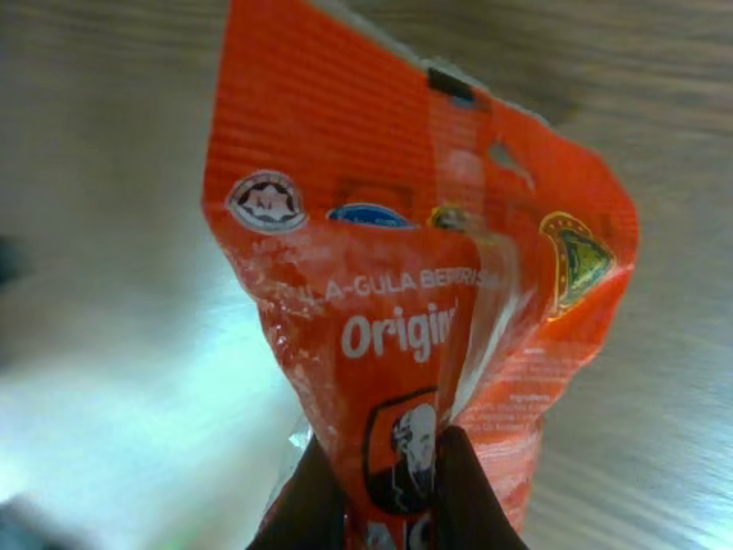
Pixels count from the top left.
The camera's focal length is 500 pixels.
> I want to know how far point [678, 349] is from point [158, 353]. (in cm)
About 26.6 centimetres
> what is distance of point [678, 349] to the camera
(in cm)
About 16.8 centimetres
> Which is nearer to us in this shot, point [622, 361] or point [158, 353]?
Point [622, 361]
